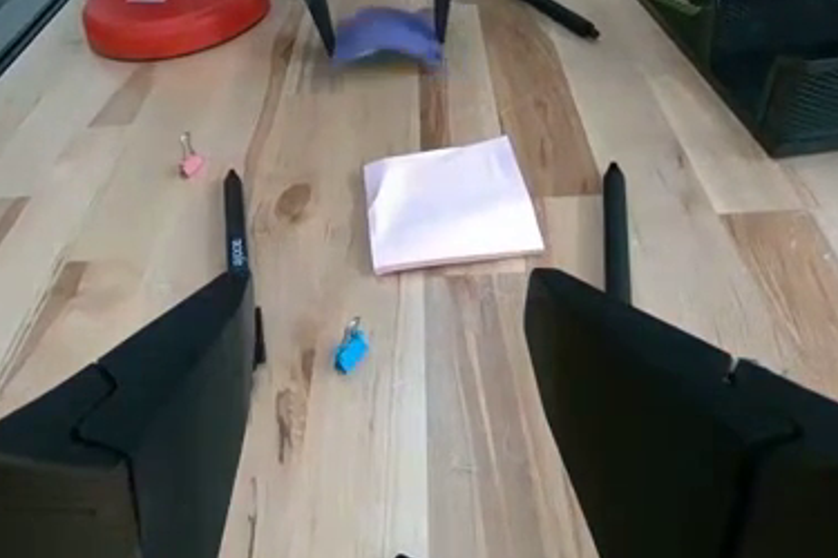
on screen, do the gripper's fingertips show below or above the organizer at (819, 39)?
below

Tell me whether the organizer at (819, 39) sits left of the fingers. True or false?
false

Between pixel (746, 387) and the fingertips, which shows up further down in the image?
pixel (746, 387)

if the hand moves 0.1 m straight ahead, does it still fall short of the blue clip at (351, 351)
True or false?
true

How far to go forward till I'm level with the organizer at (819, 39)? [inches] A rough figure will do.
13

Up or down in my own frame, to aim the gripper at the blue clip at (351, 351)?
down

